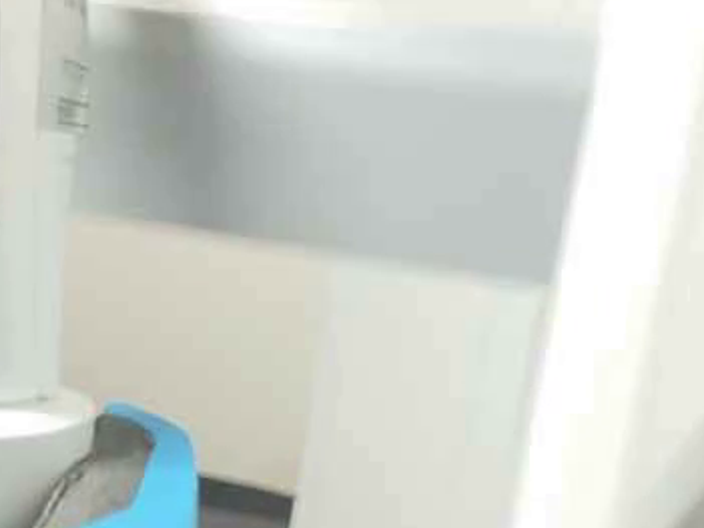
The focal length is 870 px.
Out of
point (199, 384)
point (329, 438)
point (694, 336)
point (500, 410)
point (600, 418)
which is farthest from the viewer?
point (199, 384)

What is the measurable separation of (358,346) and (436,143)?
0.261 metres

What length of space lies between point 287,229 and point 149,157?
0.111 ft

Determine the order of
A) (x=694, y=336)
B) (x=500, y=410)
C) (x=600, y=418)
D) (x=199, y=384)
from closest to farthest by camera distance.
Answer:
(x=600, y=418), (x=694, y=336), (x=500, y=410), (x=199, y=384)

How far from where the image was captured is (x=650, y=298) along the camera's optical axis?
6.66 inches

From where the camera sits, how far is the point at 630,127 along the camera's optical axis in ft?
0.564

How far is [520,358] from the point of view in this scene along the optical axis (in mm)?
304

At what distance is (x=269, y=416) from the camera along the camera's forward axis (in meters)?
1.018

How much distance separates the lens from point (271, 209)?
182 mm

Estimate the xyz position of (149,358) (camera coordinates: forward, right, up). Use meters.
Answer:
(1.022, -0.242, -0.112)

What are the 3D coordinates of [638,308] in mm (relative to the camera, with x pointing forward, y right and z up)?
(169, 53, -9)

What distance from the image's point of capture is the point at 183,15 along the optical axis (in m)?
0.184

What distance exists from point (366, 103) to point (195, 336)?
33.86 inches

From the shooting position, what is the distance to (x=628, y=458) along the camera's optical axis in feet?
0.553

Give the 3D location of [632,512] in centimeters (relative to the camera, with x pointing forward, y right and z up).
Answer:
(26.3, 8.3, -7.4)

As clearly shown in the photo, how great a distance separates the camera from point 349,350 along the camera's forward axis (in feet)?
1.433

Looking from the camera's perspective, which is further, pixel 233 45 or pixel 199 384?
pixel 199 384

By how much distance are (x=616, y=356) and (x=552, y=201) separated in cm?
3.2

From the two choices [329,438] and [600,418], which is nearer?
[600,418]

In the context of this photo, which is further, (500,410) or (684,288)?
(500,410)

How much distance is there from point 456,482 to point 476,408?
0.106 ft

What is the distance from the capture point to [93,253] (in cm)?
100.9
